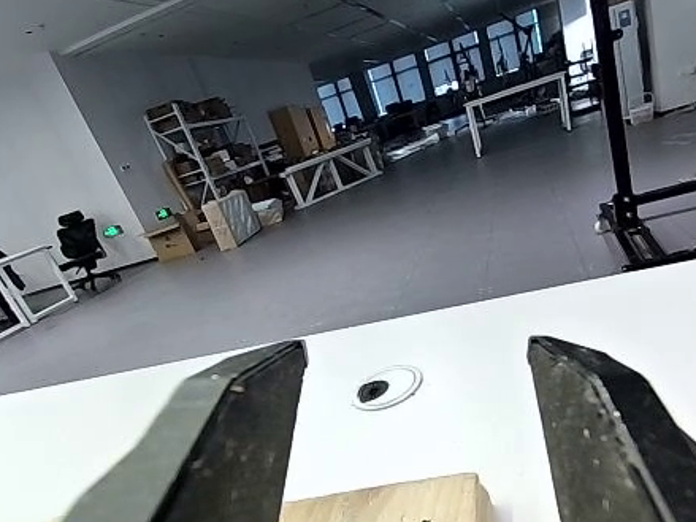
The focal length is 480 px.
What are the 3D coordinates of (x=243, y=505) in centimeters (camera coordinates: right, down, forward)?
(-1.5, 3.6, 6.9)

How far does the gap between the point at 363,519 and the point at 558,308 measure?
247 millimetres

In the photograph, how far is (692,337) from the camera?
28.1cm

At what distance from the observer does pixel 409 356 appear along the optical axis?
1.278 ft

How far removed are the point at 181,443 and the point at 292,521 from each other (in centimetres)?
19.3

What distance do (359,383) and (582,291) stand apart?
0.662 ft

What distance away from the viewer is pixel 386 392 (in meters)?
0.351

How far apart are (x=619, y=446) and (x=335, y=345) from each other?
0.412m

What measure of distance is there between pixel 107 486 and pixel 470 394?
0.283 m

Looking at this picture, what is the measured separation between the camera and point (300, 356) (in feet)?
0.322

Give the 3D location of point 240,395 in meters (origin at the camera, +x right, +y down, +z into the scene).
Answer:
(-0.016, 0.020, 0.071)

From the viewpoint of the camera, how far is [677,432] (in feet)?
0.180

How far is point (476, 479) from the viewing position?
0.207 m

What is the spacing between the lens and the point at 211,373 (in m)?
0.075

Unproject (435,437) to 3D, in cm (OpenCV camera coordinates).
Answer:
(5.4, 10.9, 28.4)

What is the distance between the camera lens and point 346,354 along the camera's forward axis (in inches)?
17.09

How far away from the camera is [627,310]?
33.7 cm
